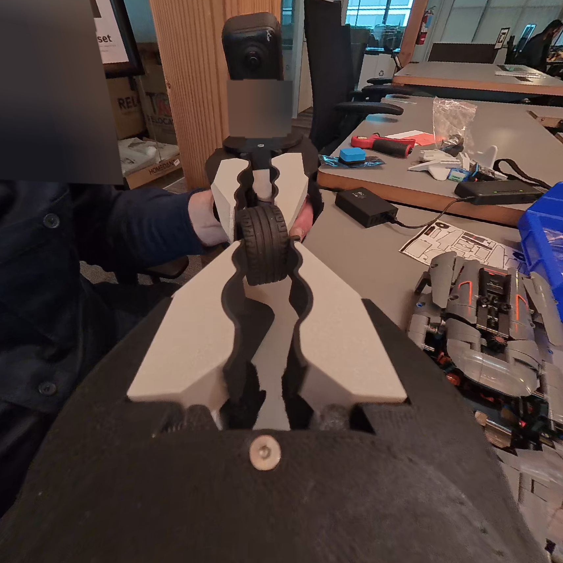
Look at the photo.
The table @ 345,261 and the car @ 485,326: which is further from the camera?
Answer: table
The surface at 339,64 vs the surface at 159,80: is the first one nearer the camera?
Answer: Yes
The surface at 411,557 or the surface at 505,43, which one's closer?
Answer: surface at 411,557
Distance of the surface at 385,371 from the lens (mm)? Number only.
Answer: 72
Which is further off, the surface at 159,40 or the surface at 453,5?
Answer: surface at 453,5
